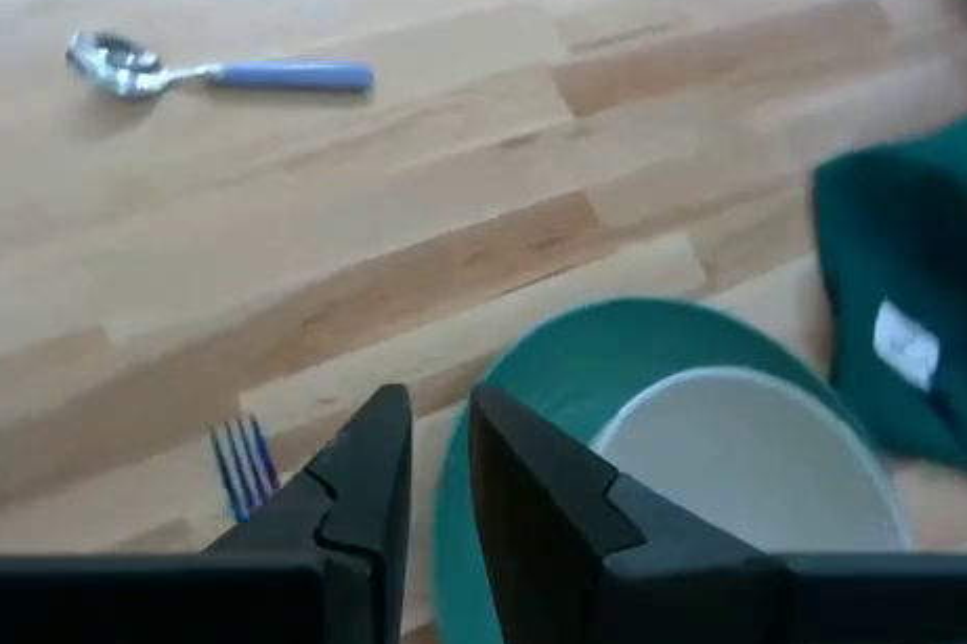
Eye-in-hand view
Q1. which direction should the robot hand go, and how much, to face the handle at (x=280, y=74) straight on
A1. 7.4 centimeters left and 4.5 centimeters up, roughly.

Q2. how far the fork at (x=242, y=452) from gripper fingers
A2. Roughly 25.3 centimeters.

Q3. Find the distance between the handle at (x=280, y=74) and the camera.
A3. Looks like 39.4 centimeters.

Q4. Teleop check: in the wrist view, should I jog up or down to line up with the spoon at (x=120, y=66), and how far?
A4. Approximately 5.0 centimeters up.

Q5. How far do I need to slide sideways to line up with the round teal plate at (x=619, y=345)?
A5. Approximately 11.4 centimeters right.

Q6. Along the gripper's pointing direction, would the spoon at (x=120, y=66) lie beyond a 40 centimeters advance?
A6. No

